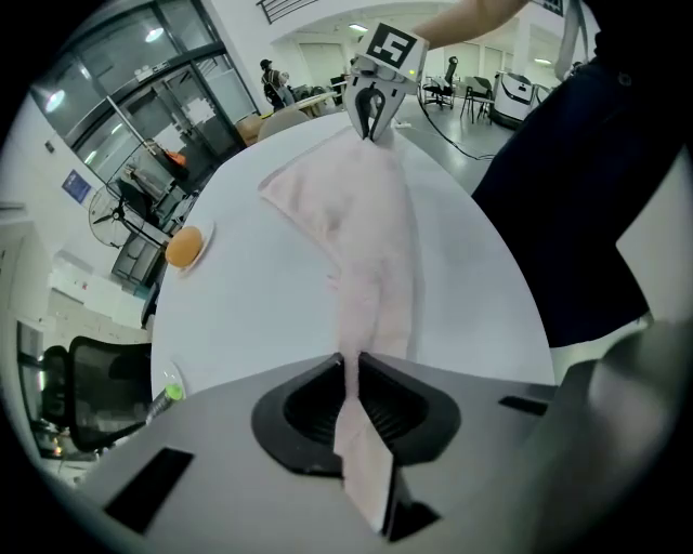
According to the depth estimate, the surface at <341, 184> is 26 centimeters from the camera.
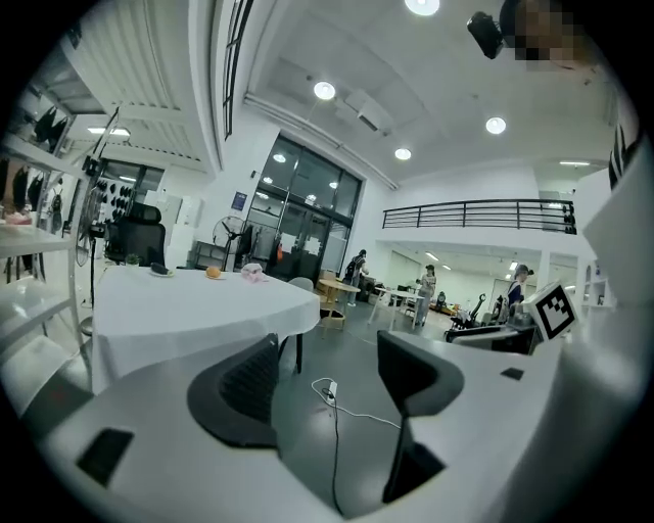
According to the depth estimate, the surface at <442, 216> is 401 centimeters from the camera.
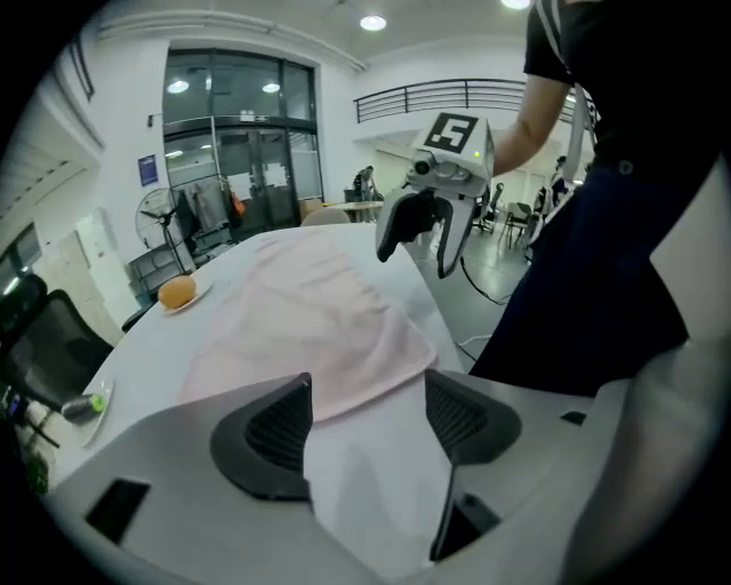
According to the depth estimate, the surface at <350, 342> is 21 centimeters from the camera.
